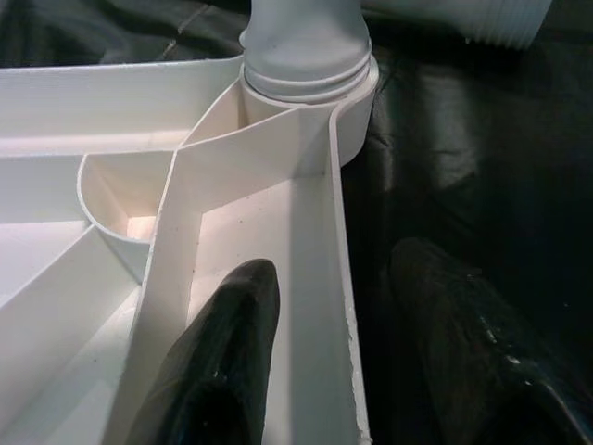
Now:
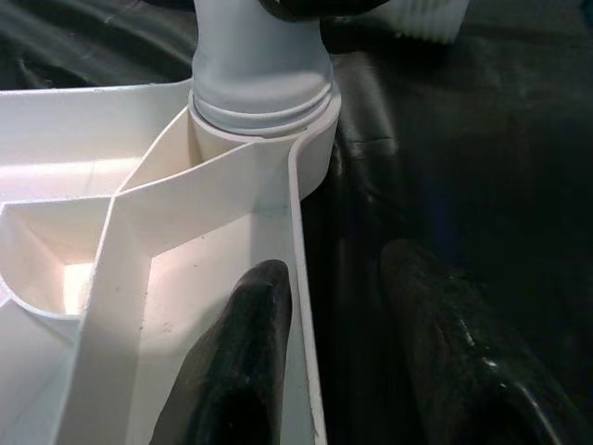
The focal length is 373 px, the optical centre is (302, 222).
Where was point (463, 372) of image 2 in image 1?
on the gripper
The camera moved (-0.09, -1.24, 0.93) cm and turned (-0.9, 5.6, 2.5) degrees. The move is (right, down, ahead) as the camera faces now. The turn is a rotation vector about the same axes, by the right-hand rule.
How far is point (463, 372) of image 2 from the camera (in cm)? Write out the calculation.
Match in image 1: it moves with the camera, so can't triangulate
Depth by eye ≈ 6.0 cm
